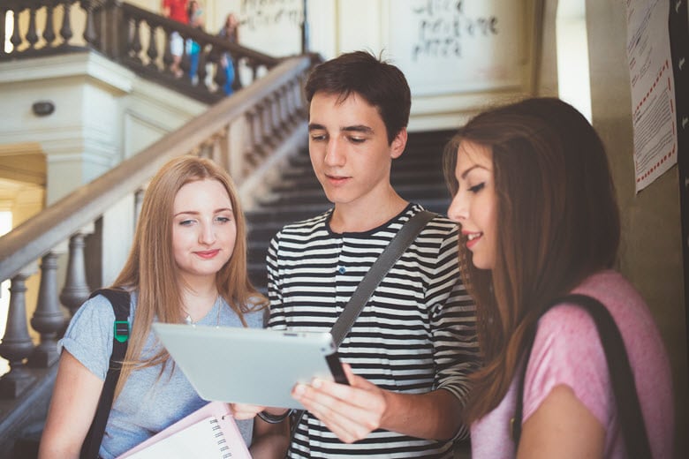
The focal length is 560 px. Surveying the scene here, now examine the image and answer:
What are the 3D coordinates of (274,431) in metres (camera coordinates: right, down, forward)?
(-0.18, 0.53, 1.45)

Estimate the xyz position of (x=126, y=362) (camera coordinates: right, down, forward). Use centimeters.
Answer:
(-50, 31, 129)

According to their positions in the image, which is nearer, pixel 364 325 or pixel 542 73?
pixel 364 325

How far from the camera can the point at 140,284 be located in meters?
1.38

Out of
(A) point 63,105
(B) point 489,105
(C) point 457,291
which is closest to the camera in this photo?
(B) point 489,105

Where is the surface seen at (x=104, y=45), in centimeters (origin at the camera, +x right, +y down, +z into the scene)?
(-222, -171, 517)

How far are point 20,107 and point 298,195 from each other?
1827 millimetres

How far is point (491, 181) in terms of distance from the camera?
78cm

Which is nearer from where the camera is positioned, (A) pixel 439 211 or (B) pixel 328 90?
(B) pixel 328 90

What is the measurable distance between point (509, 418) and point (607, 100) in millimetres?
939

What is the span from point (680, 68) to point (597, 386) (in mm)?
431

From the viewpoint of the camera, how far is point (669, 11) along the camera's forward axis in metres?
0.77

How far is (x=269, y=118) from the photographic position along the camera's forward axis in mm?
4754

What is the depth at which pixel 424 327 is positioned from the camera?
120cm

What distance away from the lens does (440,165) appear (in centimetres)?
433

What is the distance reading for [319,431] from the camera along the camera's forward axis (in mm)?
1236

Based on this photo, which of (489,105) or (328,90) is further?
(328,90)

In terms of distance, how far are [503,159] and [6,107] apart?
3.14 m

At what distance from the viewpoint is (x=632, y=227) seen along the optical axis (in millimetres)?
1200

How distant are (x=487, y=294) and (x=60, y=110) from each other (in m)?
3.96

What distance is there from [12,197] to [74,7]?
286 cm

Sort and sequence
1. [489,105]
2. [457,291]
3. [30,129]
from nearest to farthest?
[489,105], [457,291], [30,129]

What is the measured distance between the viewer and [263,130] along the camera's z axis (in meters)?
4.59
